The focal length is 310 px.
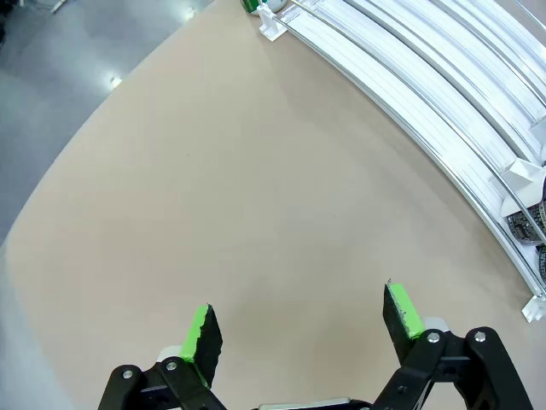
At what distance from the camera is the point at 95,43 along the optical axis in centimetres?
147.2

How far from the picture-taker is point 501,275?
20.8cm

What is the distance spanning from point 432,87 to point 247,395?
0.32m

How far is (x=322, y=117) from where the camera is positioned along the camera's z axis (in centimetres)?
25.4

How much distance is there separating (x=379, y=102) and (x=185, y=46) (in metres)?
0.21

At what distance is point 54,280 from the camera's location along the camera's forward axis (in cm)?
29.8

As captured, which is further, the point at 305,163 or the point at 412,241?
the point at 305,163

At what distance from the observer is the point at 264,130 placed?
10.34 inches

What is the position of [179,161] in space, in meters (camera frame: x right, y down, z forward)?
(-0.086, -0.044, 0.276)

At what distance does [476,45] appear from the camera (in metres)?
0.23

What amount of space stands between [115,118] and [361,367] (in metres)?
0.34

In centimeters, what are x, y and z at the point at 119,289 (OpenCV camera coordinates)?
(-15.3, 8.0, 27.6)

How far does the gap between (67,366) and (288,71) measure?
41.6cm

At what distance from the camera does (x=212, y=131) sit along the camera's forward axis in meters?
0.27

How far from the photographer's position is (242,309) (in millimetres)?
249

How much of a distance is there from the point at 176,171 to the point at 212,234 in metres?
0.07

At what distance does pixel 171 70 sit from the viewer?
0.29m

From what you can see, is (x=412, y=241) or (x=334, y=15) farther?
(x=334, y=15)

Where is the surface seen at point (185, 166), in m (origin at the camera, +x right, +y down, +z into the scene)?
(-0.080, -0.039, 0.274)

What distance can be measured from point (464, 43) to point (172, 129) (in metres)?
0.30

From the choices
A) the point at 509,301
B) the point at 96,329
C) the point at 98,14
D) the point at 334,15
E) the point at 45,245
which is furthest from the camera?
the point at 98,14

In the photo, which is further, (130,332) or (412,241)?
(130,332)

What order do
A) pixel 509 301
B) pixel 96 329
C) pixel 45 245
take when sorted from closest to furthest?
pixel 509 301
pixel 96 329
pixel 45 245
